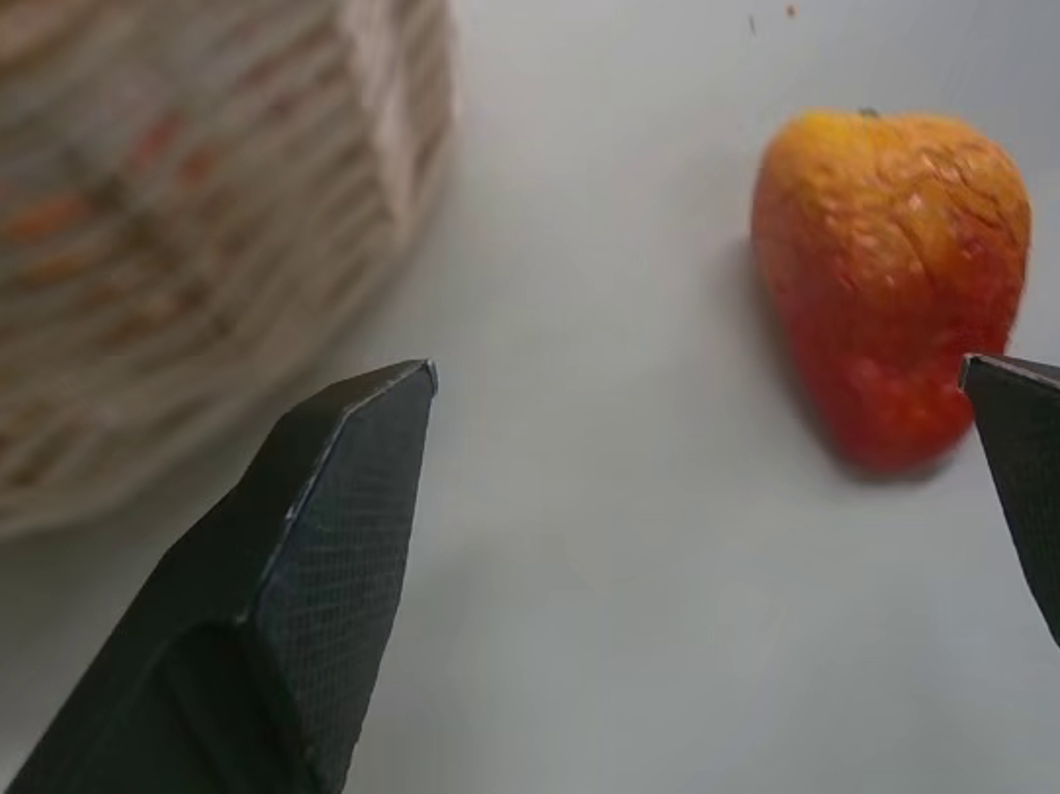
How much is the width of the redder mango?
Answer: 5 centimeters
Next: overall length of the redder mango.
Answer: 7 centimeters
